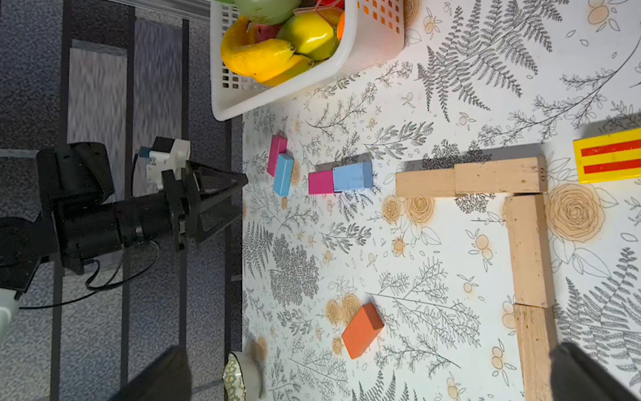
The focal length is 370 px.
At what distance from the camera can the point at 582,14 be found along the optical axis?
22.8cm

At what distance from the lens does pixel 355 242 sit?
460 millimetres

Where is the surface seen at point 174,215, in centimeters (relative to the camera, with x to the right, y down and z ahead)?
(-17.7, 1.4, 48.6)

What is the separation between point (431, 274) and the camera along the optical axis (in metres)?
0.359

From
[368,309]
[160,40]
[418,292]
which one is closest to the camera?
[418,292]

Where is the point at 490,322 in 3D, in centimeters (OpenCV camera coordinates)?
(14.6, 9.5, 30.7)

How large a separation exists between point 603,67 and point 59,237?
544 mm

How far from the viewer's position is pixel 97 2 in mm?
683

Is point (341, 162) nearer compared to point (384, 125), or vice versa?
point (384, 125)

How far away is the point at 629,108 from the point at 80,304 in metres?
0.786

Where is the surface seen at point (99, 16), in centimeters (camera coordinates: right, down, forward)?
(-39.3, -31.4, 68.5)

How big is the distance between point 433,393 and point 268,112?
1.574ft

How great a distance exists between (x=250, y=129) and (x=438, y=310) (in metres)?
0.504

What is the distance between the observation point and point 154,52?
2.408 feet

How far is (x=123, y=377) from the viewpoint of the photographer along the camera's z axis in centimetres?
72.4

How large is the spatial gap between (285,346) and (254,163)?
301 mm

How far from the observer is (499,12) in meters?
0.280

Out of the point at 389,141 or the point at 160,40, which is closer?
the point at 389,141

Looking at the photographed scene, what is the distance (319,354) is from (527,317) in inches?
12.95

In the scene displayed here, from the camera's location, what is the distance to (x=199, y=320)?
791 mm

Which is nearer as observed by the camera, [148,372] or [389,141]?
[148,372]

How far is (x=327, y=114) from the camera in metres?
0.499

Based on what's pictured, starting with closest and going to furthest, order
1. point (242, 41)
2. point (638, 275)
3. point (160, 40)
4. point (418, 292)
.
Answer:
point (638, 275) < point (418, 292) < point (242, 41) < point (160, 40)
